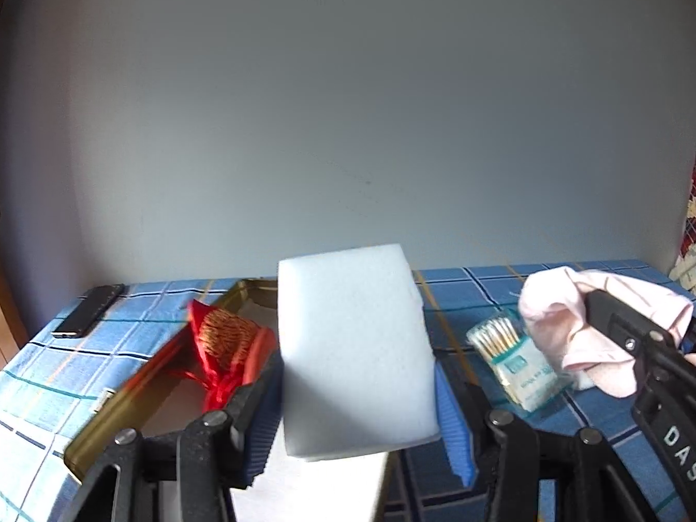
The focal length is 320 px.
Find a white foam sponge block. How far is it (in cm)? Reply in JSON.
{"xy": [357, 356], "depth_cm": 10.9}
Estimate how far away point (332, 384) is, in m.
0.10
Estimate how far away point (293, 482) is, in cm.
16.8
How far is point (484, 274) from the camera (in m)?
0.46
